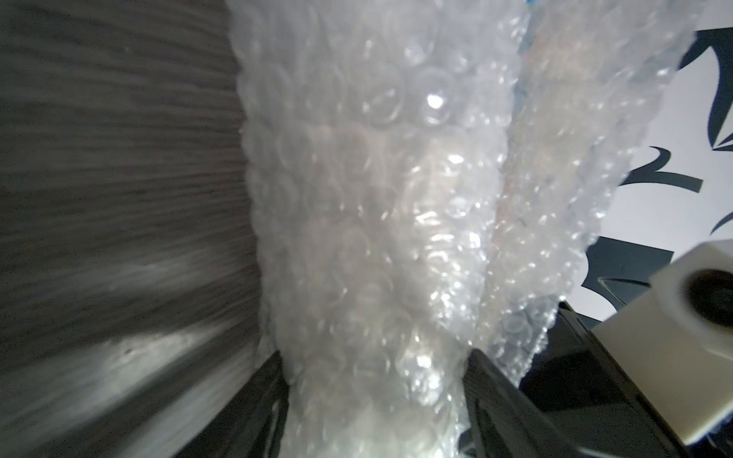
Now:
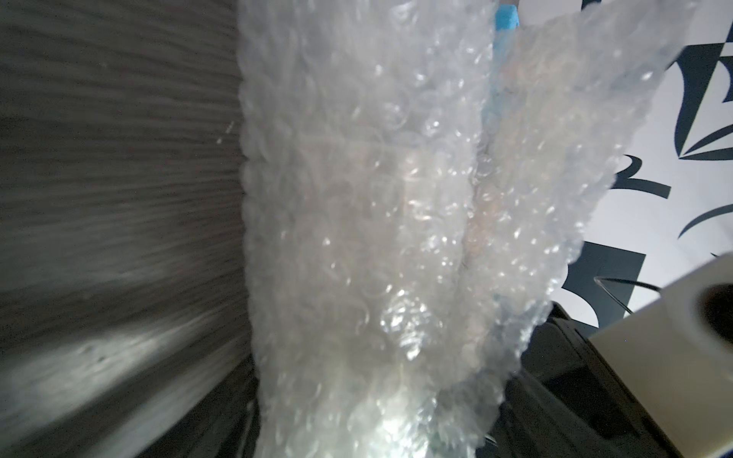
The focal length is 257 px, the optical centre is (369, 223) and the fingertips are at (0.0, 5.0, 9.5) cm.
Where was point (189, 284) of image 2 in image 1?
[212, 277]
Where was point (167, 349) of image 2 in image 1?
[192, 343]
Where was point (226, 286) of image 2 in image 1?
[248, 280]
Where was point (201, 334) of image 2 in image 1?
[225, 328]
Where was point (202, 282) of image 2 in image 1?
[224, 275]
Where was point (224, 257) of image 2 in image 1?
[246, 250]
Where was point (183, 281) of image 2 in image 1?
[206, 274]
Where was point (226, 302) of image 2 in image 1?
[250, 295]
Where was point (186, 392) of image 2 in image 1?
[217, 390]
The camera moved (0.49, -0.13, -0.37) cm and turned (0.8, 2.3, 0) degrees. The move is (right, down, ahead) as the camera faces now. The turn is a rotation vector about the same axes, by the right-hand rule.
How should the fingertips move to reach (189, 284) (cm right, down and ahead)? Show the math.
In image 1: (212, 277)
Lens distortion: small
Corrected for the turn = (212, 277) rotated by (-0.8, -2.3, 0) degrees = (197, 282)
Shift in x = 197 − 189 = 8 px, too small to triangulate
Estimated depth ≈ 8.3 cm
Right of the camera = (x − centre x) × depth / focal length = (189 − 369) × 8.3 / 257 = -5.8 cm
Down from the camera = (y − centre y) × depth / focal length = (284 − 223) × 8.3 / 257 = 2.0 cm
From the fingertips = (right, down, depth) − fingertips = (-5.8, 2.0, 8.3) − (0.0, 5.0, 9.5) = (-5.8, -3.0, -1.2) cm
Between the fingers? no
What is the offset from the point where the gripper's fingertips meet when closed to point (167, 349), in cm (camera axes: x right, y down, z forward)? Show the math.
In image 1: (192, 343)
Lens distortion: small
Corrected for the turn = (192, 343) rotated by (-0.8, -2.3, 0) degrees = (175, 351)
Shift in x = 175 − 167 = 8 px, too small to triangulate
Estimated depth ≈ 8.2 cm
Right of the camera ≈ -6.5 cm
Down from the camera ≈ 3.8 cm
From the fingertips = (right, down, depth) − fingertips = (-6.5, 3.8, 8.2) − (0.0, 5.0, 9.5) = (-6.5, -1.2, -1.3) cm
Between the fingers? no
